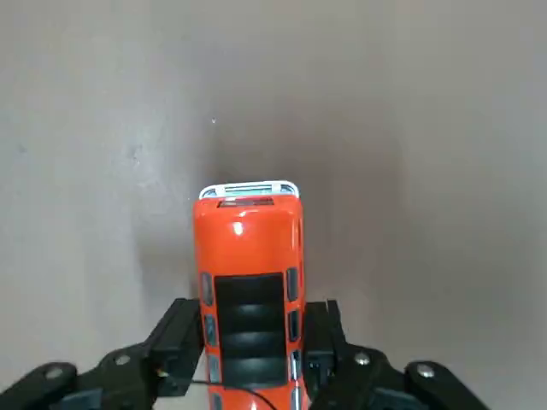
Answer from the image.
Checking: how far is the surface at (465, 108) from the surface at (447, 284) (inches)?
Roughly 4.1 inches in a straight line.
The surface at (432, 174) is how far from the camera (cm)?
I'd estimate 19.0 centimetres.
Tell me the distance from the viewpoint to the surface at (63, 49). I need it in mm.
About 157 millimetres from the camera.
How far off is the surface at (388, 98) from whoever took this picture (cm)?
Looks like 18.1 centimetres.
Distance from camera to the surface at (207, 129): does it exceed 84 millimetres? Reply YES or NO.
YES
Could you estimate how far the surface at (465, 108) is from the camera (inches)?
It's roughly 7.4 inches from the lens.
